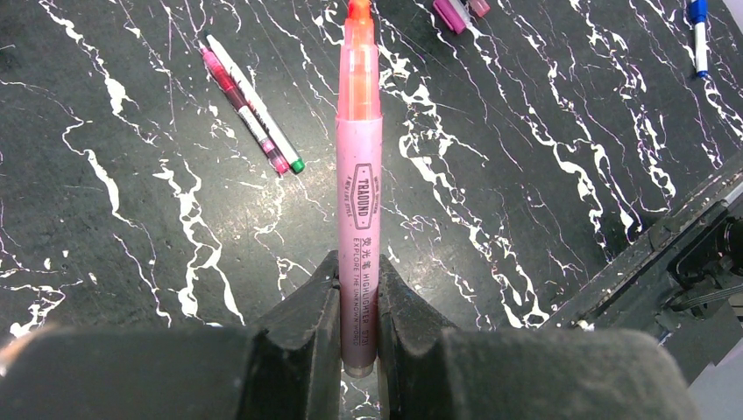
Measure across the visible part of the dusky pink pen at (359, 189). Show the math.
True span ≈ 1.1 cm
Opposite edges: (337, 189), (379, 189)
Span in the image = 379 − 337 = 42 px
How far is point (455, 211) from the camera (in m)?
0.341
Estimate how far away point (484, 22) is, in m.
0.386
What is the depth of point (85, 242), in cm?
25.6
